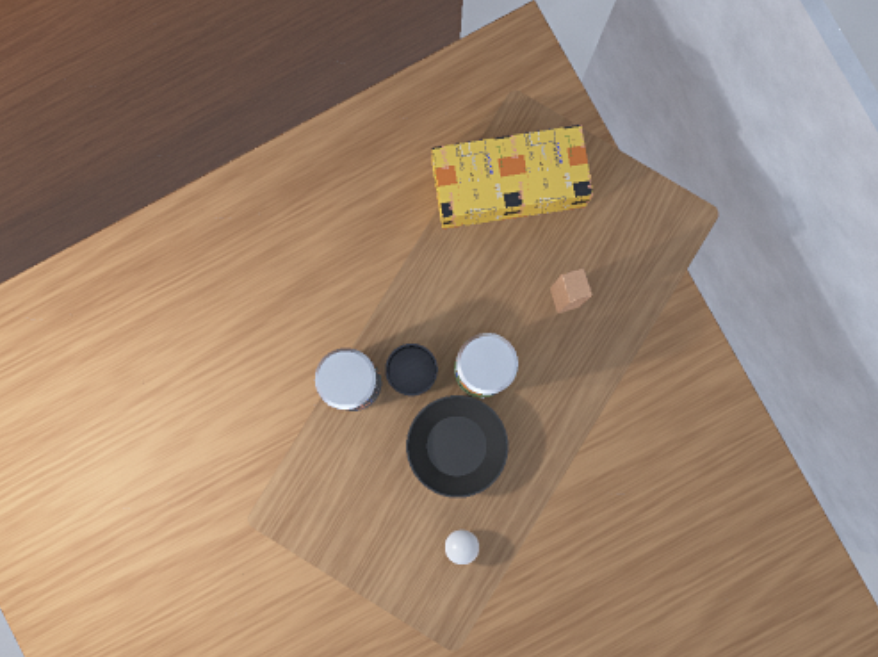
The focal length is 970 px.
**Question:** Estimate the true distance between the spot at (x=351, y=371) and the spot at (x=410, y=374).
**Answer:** 0.134 meters

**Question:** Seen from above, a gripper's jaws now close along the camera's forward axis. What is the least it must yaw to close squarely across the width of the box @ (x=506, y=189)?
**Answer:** 9°

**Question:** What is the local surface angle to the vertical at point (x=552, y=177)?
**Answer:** 90°

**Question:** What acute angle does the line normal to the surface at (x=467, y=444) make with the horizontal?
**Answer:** 90°

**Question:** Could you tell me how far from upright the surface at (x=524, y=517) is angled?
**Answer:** 90°

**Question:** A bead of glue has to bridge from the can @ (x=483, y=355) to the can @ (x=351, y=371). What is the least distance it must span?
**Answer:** 0.087 meters

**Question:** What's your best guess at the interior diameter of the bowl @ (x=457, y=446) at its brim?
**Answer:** 0.114 meters

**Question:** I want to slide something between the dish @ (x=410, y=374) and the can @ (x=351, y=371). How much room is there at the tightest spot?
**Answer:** 0.007 meters

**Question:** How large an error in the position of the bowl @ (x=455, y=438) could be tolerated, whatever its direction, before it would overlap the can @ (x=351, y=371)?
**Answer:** 0.051 meters

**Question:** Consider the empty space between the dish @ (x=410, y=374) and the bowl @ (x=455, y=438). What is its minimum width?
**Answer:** 0.017 meters

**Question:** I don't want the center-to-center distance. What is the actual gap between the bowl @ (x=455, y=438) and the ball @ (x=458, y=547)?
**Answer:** 0.039 meters

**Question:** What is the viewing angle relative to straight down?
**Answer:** 6°

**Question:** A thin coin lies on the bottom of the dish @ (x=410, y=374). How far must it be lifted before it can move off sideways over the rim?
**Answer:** 0.019 meters

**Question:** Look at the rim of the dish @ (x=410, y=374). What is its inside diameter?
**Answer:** 0.056 meters

